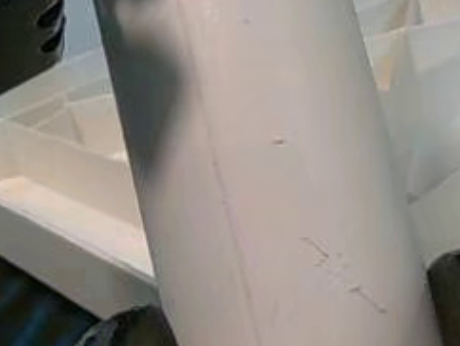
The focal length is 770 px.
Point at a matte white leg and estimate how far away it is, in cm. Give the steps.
Position in the image: (286, 257)
Opposite edges: (158, 278), (405, 209)
Span in the image = sqrt((405 - 158)^2 + (278 - 209)^2) = 256 px
Real span: about 3.1 cm
Depth = focal length * real span / span in the image = 770 * 3.1 / 256 = 9.3 cm
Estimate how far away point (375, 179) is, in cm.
9.0
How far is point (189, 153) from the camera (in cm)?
9.0
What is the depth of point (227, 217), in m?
0.087
